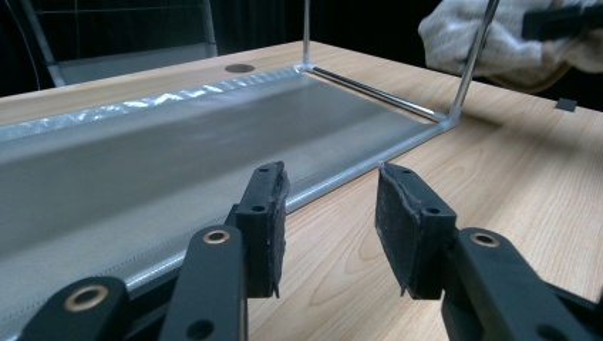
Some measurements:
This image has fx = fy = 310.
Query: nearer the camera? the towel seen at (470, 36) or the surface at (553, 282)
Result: the surface at (553, 282)
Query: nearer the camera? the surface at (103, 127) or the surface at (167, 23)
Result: the surface at (103, 127)
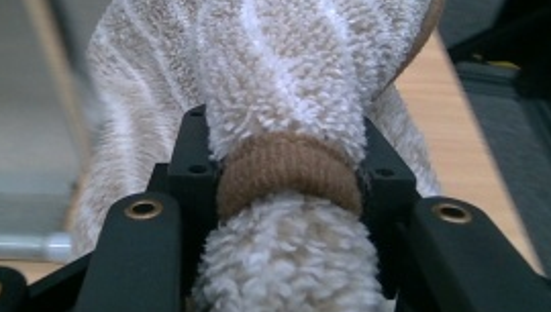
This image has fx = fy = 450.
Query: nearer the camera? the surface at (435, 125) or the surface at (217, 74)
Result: the surface at (217, 74)
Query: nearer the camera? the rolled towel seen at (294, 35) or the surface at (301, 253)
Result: the surface at (301, 253)
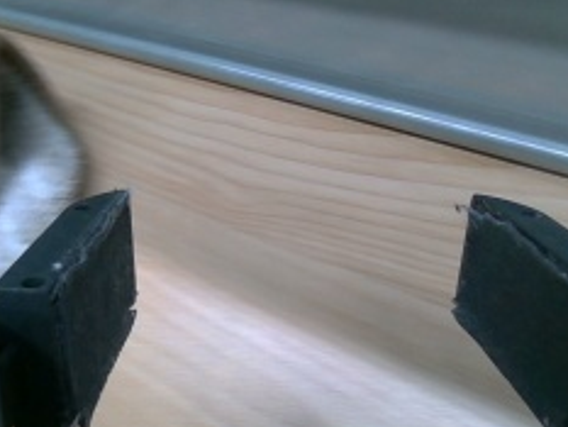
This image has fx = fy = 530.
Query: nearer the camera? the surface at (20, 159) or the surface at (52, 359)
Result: the surface at (52, 359)
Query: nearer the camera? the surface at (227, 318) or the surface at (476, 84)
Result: the surface at (227, 318)
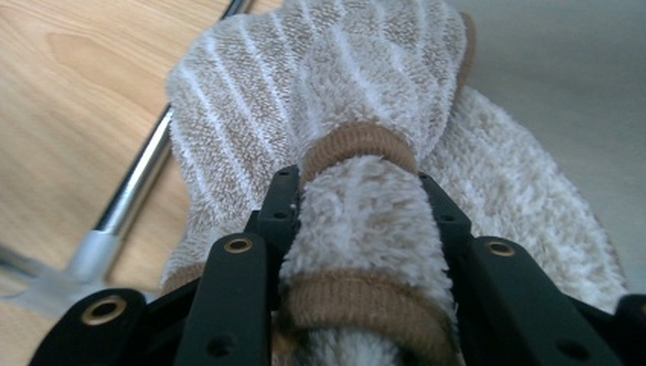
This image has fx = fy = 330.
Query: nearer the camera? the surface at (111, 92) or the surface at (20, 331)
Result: the surface at (20, 331)
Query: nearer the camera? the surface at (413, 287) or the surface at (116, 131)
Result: the surface at (413, 287)
